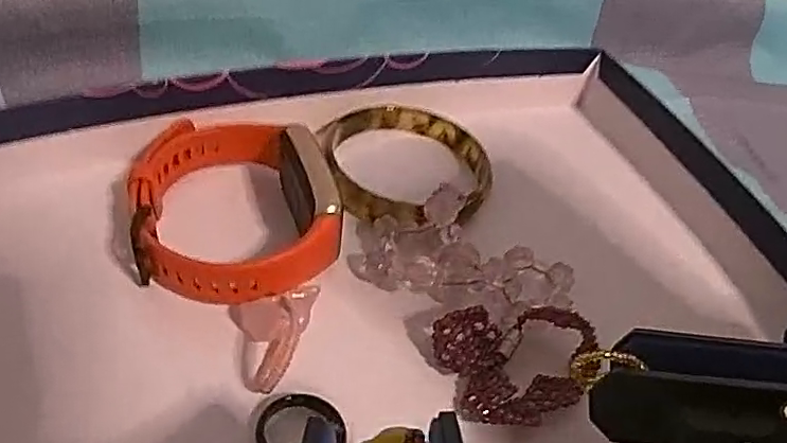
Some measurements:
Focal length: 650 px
the orange watch span across: 6 cm
